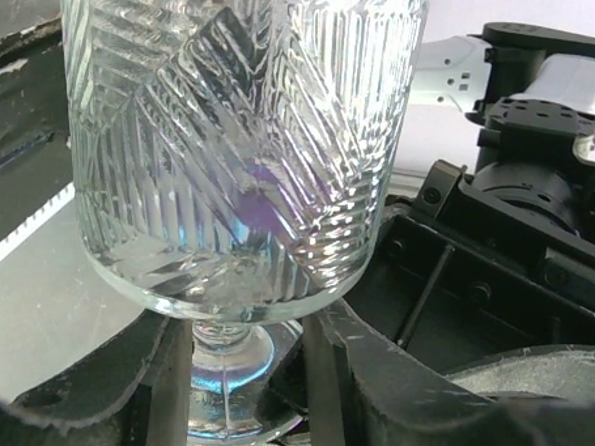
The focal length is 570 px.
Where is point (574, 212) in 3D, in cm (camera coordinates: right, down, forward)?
(12.0, -0.5, 25.5)

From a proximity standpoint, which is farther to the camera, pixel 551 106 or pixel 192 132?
pixel 551 106

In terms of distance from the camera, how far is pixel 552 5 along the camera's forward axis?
70.6 centimetres

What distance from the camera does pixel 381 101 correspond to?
98mm

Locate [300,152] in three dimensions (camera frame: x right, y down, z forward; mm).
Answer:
(0, -12, 93)

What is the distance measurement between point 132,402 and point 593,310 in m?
0.16

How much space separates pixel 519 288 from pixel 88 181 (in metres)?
0.14

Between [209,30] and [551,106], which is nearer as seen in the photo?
[209,30]

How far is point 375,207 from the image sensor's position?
0.11 m

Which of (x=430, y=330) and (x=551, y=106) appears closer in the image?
(x=430, y=330)

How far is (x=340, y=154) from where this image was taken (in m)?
0.10

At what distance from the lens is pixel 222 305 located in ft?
0.34

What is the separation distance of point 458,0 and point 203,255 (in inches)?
28.41

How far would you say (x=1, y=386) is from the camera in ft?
1.39

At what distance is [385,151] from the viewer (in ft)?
0.35

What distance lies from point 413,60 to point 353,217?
31mm

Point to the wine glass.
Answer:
[243,106]

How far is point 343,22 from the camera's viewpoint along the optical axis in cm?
8.6
